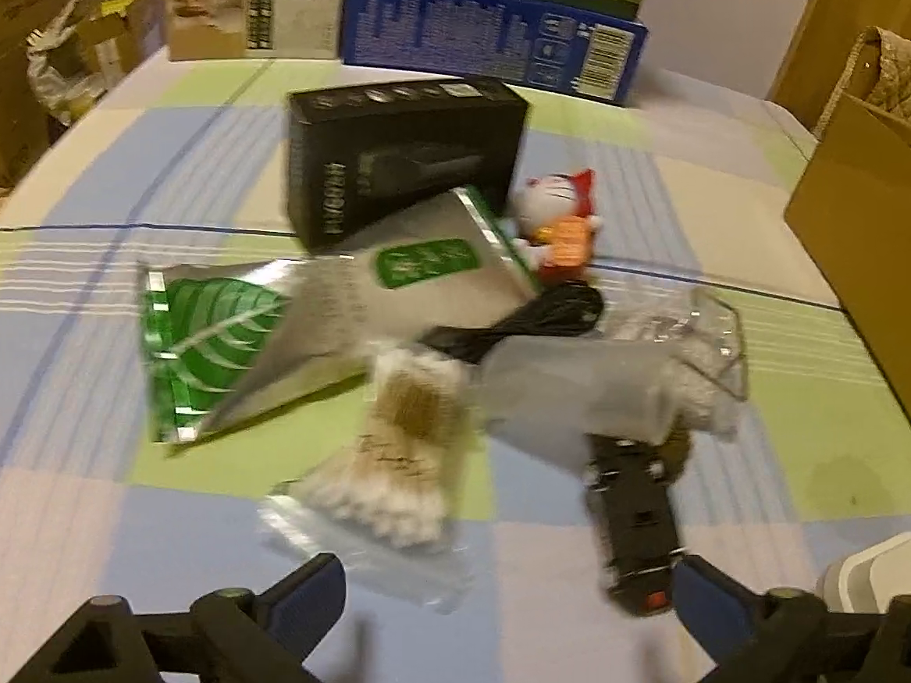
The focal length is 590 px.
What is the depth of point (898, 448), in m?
0.301
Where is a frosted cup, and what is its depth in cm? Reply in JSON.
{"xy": [574, 387], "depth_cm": 22.8}
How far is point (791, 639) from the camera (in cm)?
7.7
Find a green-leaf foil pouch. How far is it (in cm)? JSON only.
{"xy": [278, 324], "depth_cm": 21.9}
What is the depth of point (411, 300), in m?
0.249
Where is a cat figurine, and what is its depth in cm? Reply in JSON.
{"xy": [549, 219], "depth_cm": 30.3}
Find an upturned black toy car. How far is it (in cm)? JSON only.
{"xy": [633, 527], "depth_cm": 21.0}
